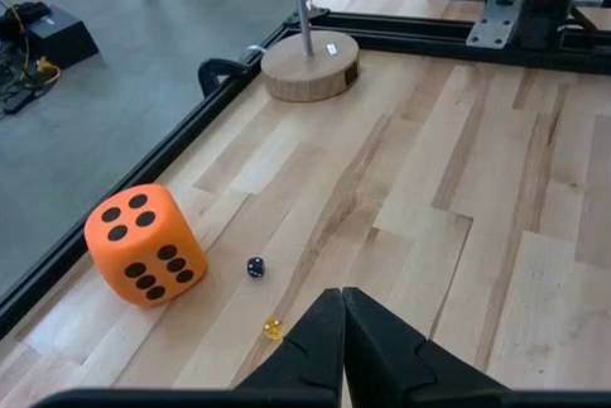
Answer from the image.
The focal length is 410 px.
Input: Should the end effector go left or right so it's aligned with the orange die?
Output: Left for the orange die.
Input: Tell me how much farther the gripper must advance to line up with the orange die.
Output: 210 millimetres along the approach axis.
